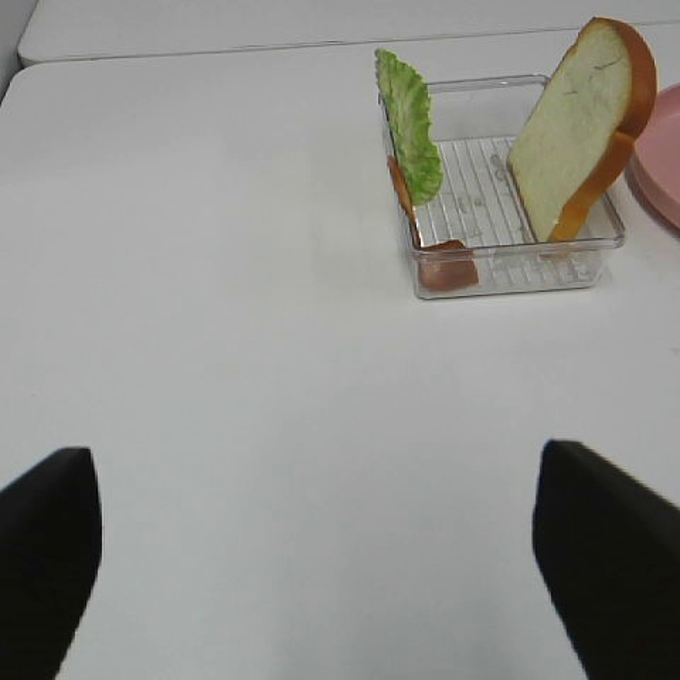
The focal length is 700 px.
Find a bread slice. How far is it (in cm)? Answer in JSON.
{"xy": [570, 149], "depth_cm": 46.3}
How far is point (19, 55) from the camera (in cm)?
70.7
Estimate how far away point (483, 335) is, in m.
0.45
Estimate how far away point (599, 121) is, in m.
0.43
